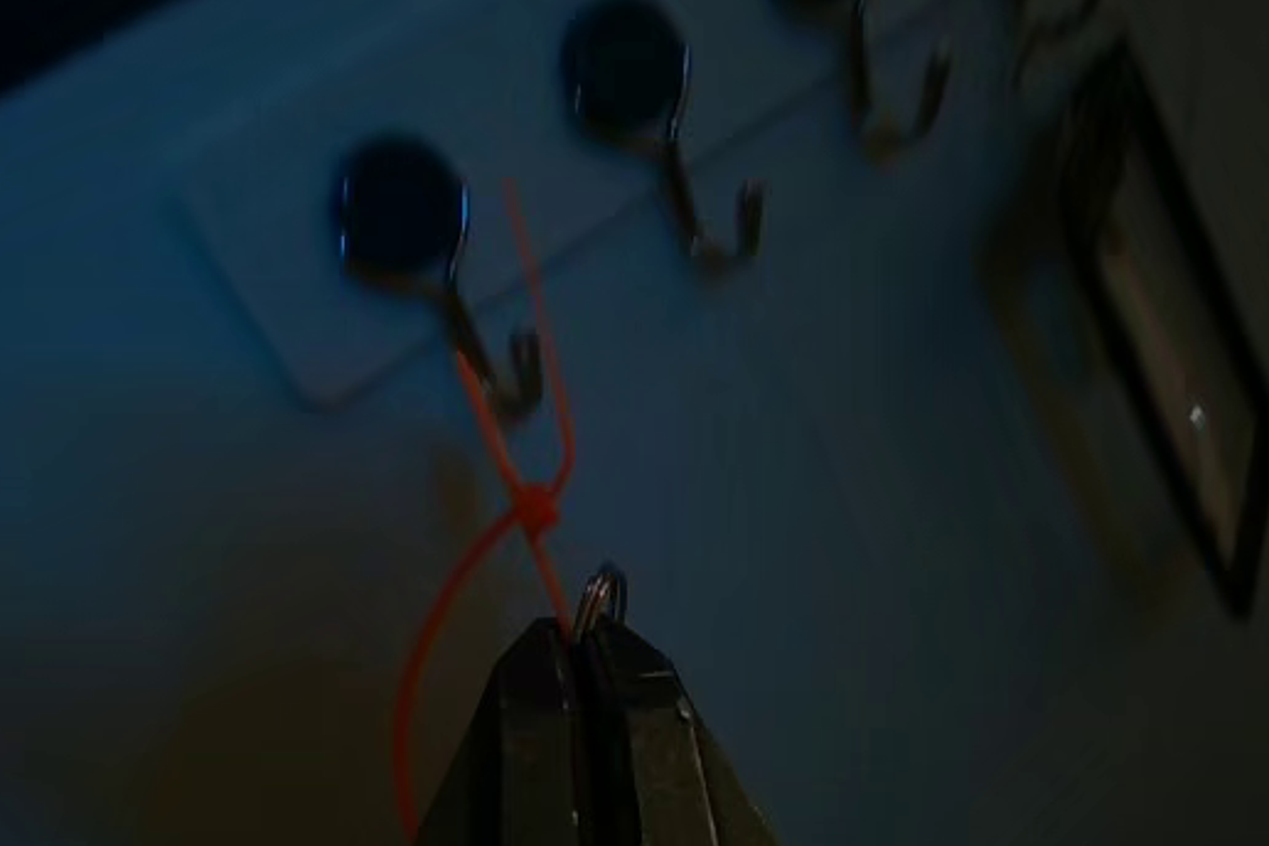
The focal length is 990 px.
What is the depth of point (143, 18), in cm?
12.6
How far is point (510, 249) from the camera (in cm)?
14.5
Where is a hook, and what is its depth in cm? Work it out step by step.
Pixel: (625, 52)
Edge pixels: (591, 6), (728, 267)
Span in pixels = √((728 − 591)² + (267 − 6)²) = 295 px
Actual span ≈ 4.5 cm
Depth = focal length × actual span ÷ span in pixels = 990 × 4.5 ÷ 295 = 15.1 cm
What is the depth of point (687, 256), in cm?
15.7
